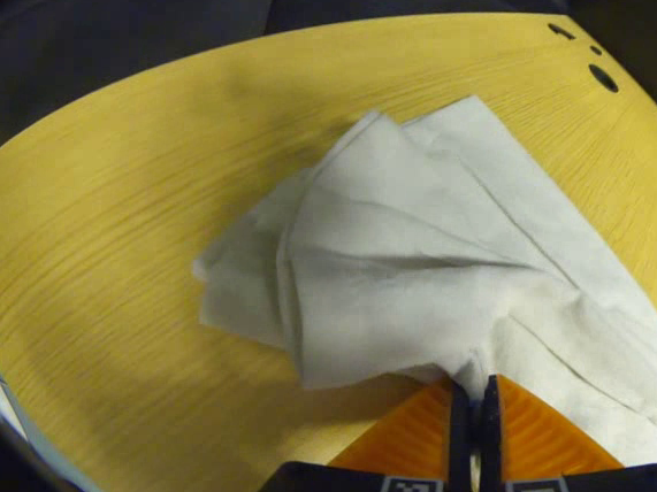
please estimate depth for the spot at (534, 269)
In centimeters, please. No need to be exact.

16 cm.

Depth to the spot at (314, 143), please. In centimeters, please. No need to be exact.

Depth: 19 cm.

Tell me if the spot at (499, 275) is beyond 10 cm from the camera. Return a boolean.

True

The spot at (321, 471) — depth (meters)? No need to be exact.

It's roughly 0.07 m from the lens.

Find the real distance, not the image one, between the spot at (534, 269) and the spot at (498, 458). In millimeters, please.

It's about 120 mm.

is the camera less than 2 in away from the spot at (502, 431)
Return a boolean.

False

